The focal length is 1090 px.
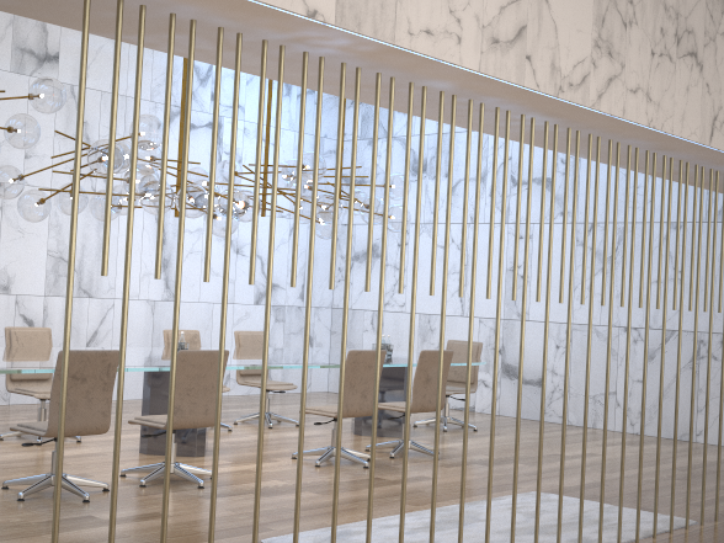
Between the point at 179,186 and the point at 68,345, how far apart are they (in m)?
5.89

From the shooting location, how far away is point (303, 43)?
4.61 meters

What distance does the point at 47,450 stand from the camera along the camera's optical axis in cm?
912

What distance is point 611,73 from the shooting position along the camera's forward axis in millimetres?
5977

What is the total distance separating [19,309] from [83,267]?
99cm

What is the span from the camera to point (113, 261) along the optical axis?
520 inches

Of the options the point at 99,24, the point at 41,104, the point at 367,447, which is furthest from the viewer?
the point at 367,447

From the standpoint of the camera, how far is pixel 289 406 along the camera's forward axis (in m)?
13.8

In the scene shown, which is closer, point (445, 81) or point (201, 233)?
point (445, 81)

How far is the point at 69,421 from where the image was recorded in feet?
23.2

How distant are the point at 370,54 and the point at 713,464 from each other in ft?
24.5

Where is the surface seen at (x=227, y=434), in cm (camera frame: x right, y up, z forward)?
(-135, -162, 1086)

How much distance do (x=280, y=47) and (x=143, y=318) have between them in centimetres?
958

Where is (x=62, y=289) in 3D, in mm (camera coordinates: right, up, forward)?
(-3524, -218, 12658)

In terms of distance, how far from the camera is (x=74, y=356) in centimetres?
702

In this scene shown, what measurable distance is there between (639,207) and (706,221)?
832 mm

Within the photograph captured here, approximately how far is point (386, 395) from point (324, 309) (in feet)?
16.0

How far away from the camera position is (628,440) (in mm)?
12448

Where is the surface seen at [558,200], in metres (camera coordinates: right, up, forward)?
(2.46, 0.90, 13.91)

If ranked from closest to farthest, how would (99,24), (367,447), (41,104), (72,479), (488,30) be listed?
1. (99,24)
2. (488,30)
3. (72,479)
4. (41,104)
5. (367,447)

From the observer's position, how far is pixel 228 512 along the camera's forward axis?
7.04 metres

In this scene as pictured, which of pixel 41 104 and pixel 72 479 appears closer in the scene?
pixel 72 479

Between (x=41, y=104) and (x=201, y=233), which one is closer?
(x=41, y=104)
